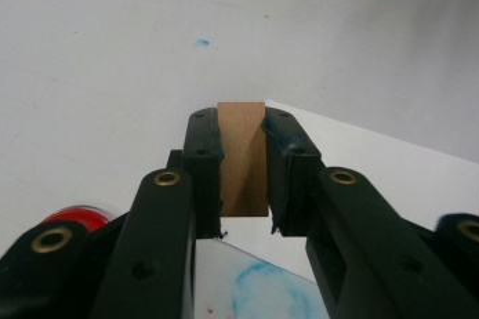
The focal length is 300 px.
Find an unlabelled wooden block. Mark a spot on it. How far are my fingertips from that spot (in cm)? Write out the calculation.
Where the fingertips would meet: at (237, 140), depth ≈ 10.8 cm
Unlabelled wooden block: at (242, 156), depth ≈ 10.1 cm
Ahead = object depth − fingertip depth = 10.1 − 10.8 = -0.7 cm
Right of the fingertips ≈ 0.1 cm
Down from the fingertips ≈ 0.6 cm
Distance = √(ahead² + right² + down²) = √((-0.7)² + 0.1² + 0.6²) = 0.9 cm
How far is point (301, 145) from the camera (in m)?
0.08
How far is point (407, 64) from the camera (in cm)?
22.5
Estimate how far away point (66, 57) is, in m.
0.28
